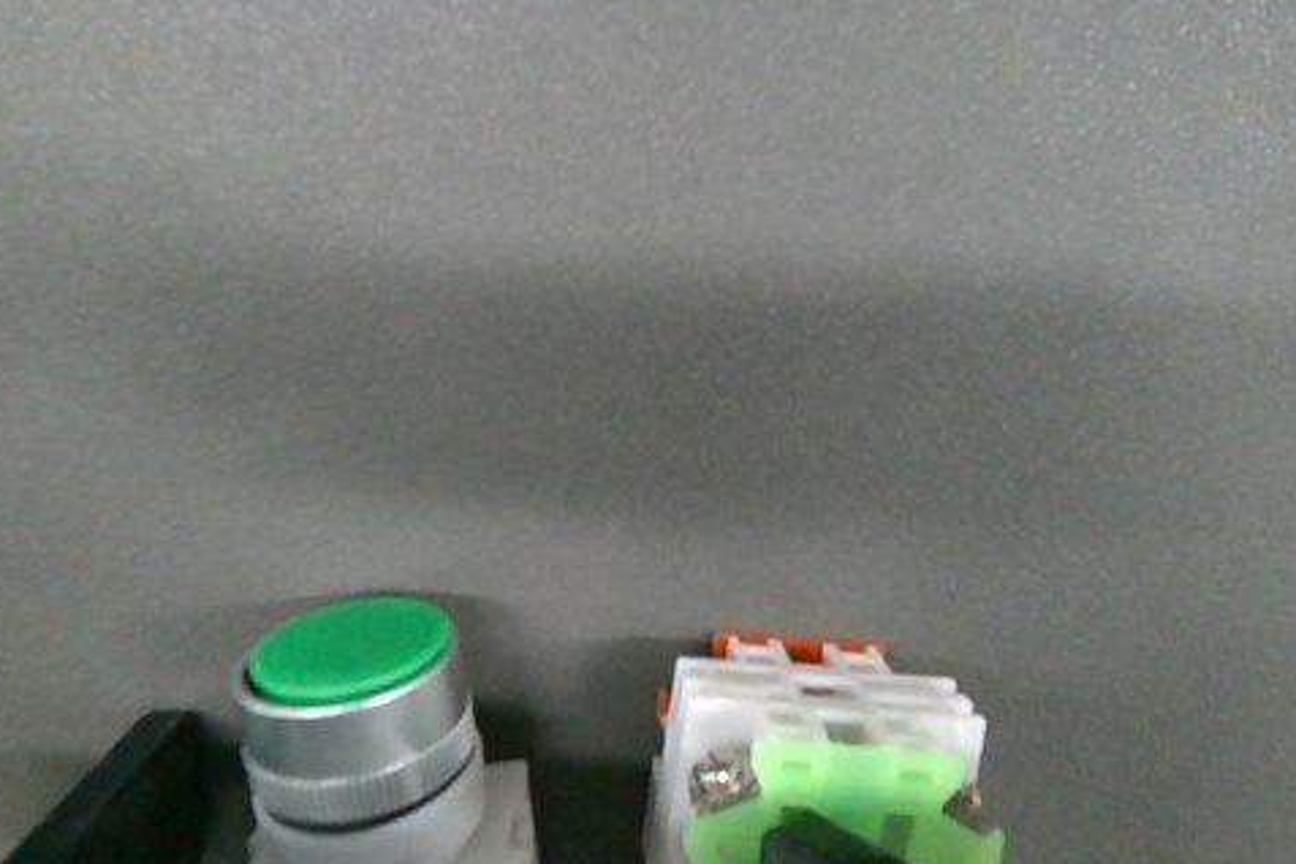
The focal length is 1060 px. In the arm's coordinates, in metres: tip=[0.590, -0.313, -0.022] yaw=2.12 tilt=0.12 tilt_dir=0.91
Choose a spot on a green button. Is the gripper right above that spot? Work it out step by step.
Green button: at (346, 658)
Where the gripper would land: (510, 779)
Offset right in the picture ≈ -0.016 m
Offset up in the picture ≈ 0.038 m
Picture right, in the arm's axes = (cos(yaw), sin(yaw)) = (cos(2.12), sin(2.12)) = (-0.522, 0.853)
Picture up, in the arm's axes = (-sin(yaw), cos(yaw)) = (-0.853, -0.522)
Move = offset right · picture right + offset up · picture up = -0.016 · (-0.522, 0.853) + 0.038 · (-0.853, -0.522) = (-0.024, -0.033) m
Target = tip + move = (0.590, -0.313) + (-0.024, -0.033) = (0.566, -0.346) m
Length of the move = √((-0.024)² + (-0.033)²) = 0.041 m
Lined up (within 0.02 m)? 0.041 ≥ 0.02, so no
